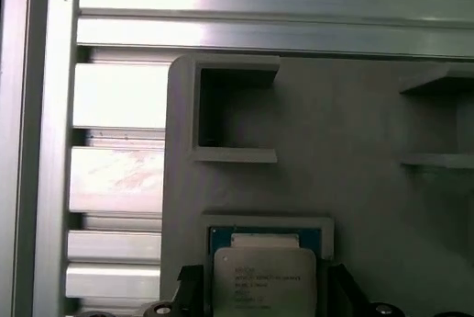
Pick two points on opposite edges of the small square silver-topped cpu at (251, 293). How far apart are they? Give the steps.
True size ≈ 4.3 cm
Endpoints: (213, 292), (316, 295)
Size in pixels = √((316 - 213)² + (295 - 292)²) = 103 px
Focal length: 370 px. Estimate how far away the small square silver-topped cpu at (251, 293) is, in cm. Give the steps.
Distance = focal length × true size / size in pixels = 370 × 4.3 / 103 = 15.4 cm
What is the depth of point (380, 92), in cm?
16.9
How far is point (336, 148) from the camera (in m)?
0.168
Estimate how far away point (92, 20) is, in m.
0.176
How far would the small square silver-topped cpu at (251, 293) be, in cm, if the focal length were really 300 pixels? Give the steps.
Distance = focal length × true size / size in pixels = 300 × 4.3 / 103 = 12.5 cm
